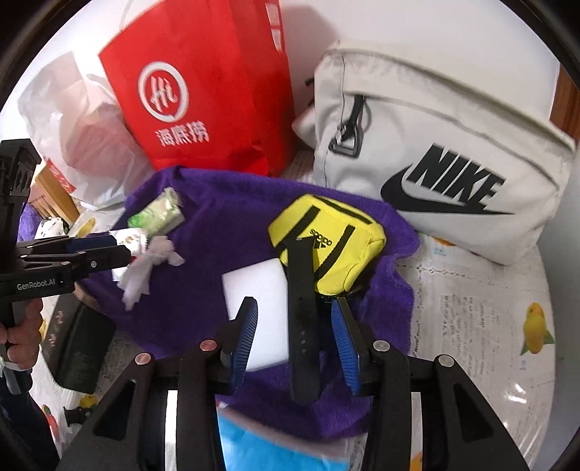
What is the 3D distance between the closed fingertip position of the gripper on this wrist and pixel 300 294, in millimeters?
32

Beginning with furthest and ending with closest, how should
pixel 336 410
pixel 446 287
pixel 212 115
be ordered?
pixel 212 115
pixel 446 287
pixel 336 410

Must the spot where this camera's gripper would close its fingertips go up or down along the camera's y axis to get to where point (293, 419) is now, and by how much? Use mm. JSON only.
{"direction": "down", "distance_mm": 73}

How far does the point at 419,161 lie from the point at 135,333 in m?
0.31

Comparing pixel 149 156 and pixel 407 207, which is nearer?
pixel 407 207

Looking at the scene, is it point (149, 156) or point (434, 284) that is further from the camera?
point (149, 156)

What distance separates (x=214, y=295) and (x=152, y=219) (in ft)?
0.44

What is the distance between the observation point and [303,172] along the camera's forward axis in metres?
0.30

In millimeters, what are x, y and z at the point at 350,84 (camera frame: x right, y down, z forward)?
(53, -154, 166)

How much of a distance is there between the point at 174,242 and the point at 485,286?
359mm

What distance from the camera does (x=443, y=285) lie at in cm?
18.0

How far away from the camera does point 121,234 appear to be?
0.713 feet

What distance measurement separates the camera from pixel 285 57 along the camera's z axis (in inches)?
8.16

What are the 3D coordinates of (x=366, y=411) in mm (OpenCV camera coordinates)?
(46, 105, 108)

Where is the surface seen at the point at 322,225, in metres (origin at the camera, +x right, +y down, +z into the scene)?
(0.024, -0.019, 0.196)

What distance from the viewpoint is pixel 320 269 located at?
0.17 meters

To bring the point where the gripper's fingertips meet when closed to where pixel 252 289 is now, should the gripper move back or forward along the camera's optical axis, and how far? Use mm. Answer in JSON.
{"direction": "forward", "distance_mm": 36}

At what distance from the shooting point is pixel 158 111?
0.671 ft

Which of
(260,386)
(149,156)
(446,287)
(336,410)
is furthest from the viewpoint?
(149,156)

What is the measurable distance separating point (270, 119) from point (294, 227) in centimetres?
13.1

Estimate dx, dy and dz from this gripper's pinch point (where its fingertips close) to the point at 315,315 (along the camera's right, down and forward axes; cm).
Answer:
(1.3, 1.1, 2.0)

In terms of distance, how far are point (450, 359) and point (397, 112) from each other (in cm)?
18.6

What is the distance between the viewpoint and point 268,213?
0.805 ft

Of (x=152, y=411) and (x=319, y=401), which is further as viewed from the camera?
(x=319, y=401)

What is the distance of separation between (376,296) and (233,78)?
0.23 meters

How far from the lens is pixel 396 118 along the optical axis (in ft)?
0.51

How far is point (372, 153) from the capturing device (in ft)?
0.59
